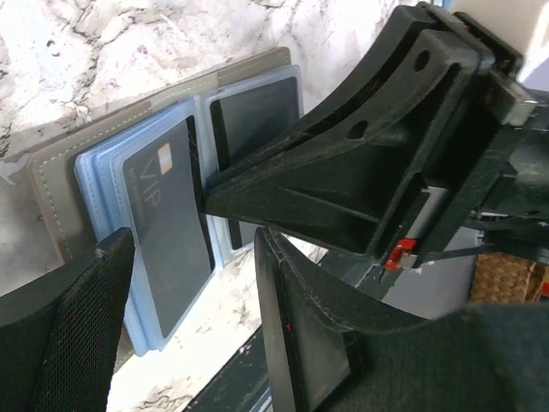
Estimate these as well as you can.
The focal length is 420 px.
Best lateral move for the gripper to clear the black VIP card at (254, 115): left.
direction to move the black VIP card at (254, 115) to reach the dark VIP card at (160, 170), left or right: left
